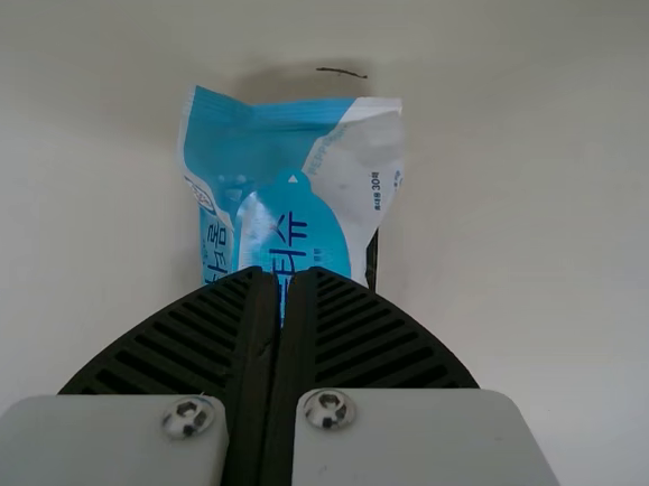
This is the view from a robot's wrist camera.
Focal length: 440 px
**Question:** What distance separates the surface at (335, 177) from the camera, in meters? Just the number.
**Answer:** 0.154

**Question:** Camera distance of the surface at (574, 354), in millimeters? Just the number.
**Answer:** 232

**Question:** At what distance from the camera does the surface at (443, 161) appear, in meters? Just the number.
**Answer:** 0.202

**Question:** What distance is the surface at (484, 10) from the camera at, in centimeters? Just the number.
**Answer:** 18.8

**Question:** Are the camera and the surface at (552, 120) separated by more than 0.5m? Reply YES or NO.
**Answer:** NO.

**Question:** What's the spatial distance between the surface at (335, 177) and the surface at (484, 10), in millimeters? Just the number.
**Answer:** 107

